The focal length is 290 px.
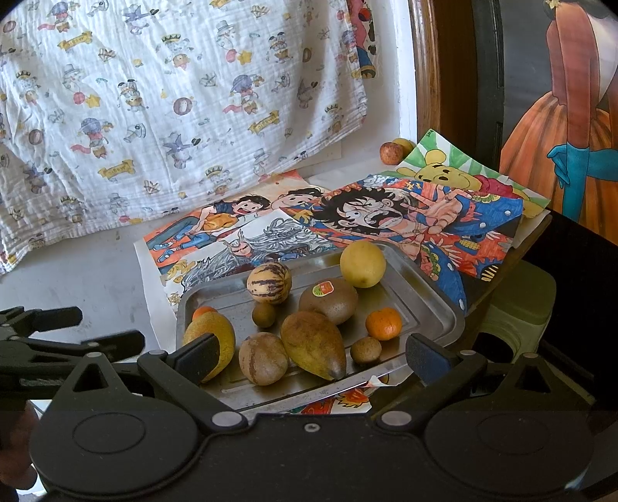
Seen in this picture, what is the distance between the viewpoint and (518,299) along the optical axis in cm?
62.5

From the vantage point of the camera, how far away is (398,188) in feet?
1.90

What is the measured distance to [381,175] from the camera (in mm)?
667

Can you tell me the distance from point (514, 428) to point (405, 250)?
0.39 m

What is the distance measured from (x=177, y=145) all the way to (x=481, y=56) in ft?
2.89

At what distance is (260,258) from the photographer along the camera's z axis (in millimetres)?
431

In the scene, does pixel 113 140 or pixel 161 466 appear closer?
pixel 161 466

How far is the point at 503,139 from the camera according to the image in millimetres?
686

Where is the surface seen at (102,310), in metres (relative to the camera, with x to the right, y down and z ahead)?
(-0.506, 0.106, 0.558)

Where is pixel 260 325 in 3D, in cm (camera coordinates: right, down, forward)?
(-5.9, 6.6, 31.8)

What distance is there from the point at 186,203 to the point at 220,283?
26.6cm

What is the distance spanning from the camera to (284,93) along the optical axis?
0.52 metres

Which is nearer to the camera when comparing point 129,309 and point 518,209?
point 518,209

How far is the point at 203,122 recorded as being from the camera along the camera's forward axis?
477 mm

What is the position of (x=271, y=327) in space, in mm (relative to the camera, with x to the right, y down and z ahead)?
(-47, 70, 325)

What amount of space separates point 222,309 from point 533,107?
91.6 cm

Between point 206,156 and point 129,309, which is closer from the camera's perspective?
point 206,156

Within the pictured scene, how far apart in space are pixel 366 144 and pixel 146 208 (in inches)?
22.87

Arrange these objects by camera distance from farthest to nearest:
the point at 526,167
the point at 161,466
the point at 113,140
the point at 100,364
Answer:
the point at 526,167
the point at 113,140
the point at 100,364
the point at 161,466

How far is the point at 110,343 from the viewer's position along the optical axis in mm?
152

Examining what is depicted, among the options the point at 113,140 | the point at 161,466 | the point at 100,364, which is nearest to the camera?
the point at 161,466

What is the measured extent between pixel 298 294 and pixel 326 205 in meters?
0.26

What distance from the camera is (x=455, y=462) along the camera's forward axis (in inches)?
1.54
